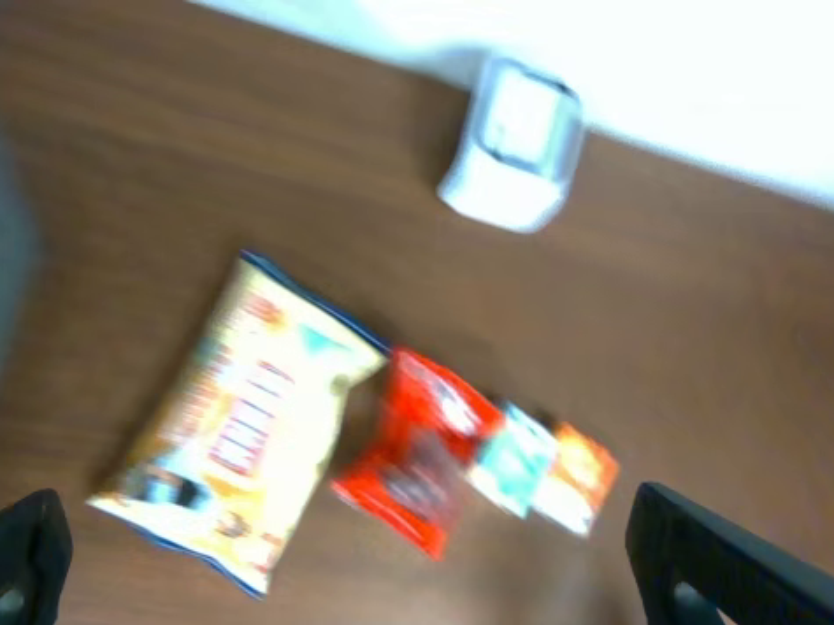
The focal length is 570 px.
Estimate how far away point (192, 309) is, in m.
0.469
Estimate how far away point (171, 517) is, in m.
0.404
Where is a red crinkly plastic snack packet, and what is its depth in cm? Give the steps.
Pixel: (404, 483)
Endpoints: (386, 521), (454, 374)
Apparent size = sqrt((454 - 386)^2 + (521 - 374)^2) = 162 px
Real size ≈ 12.5 cm
Depth = focal length * real size / apparent size = 570 * 12.5 / 162 = 44.0 cm
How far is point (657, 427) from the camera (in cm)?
56.0
